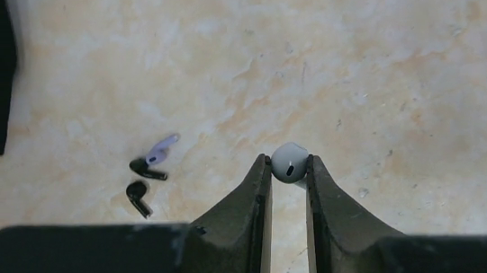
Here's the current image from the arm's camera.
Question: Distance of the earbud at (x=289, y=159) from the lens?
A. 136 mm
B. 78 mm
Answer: A. 136 mm

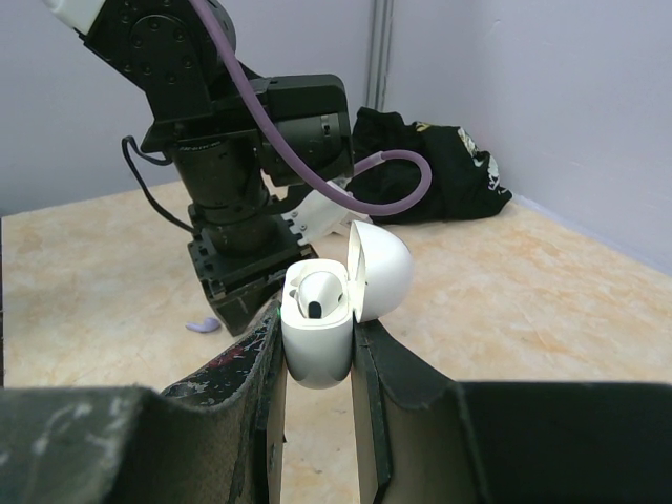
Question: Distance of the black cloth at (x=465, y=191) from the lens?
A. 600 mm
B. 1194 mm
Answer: A. 600 mm

